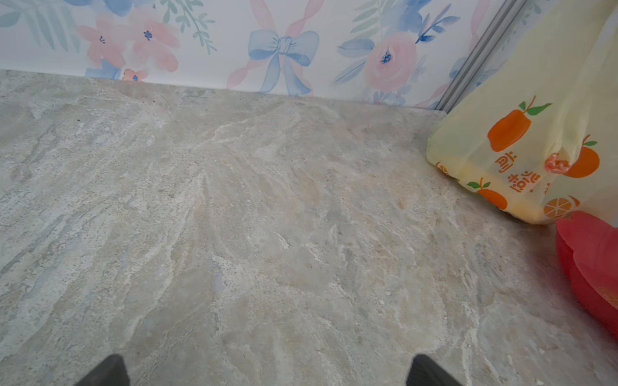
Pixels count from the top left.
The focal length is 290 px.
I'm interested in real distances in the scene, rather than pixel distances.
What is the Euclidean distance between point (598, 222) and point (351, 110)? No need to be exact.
around 16 inches
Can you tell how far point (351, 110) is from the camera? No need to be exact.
around 25 inches
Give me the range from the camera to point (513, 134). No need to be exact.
around 18 inches
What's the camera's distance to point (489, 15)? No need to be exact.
around 29 inches
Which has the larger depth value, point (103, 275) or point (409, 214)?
point (409, 214)
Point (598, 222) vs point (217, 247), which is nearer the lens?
point (217, 247)
